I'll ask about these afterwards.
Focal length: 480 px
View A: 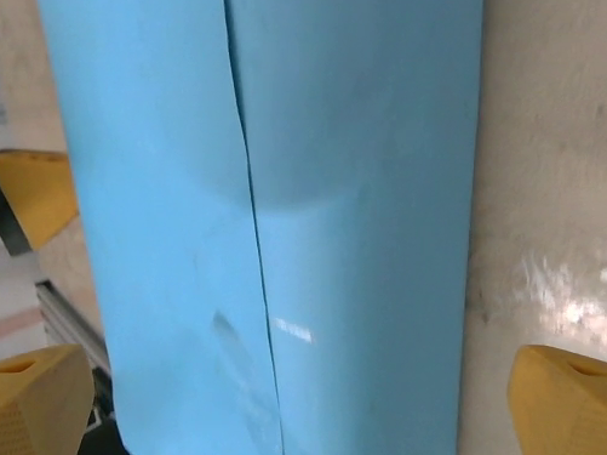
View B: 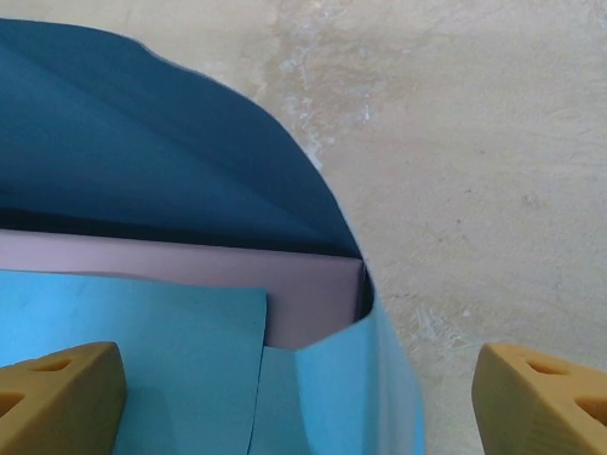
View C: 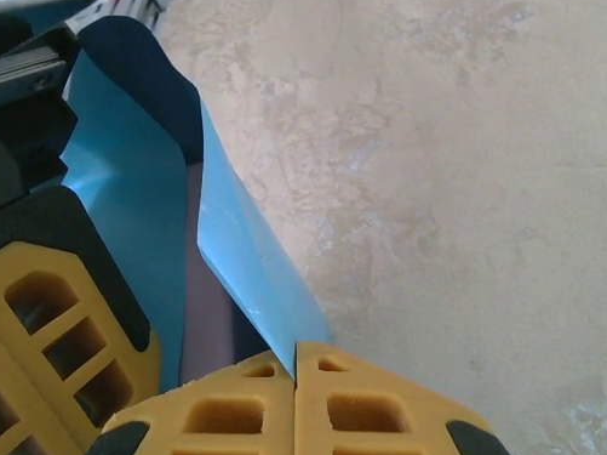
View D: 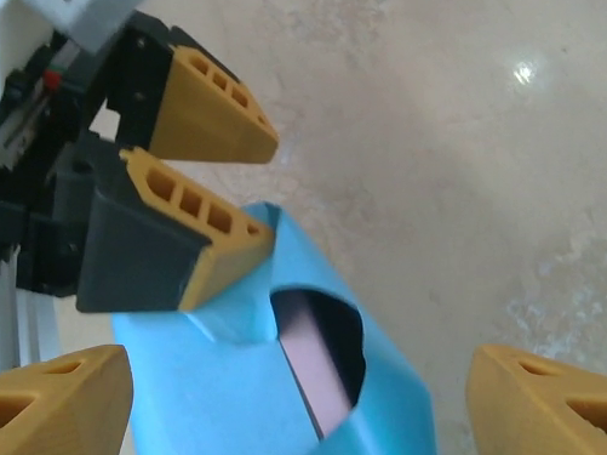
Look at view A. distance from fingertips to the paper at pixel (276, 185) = 4 centimeters
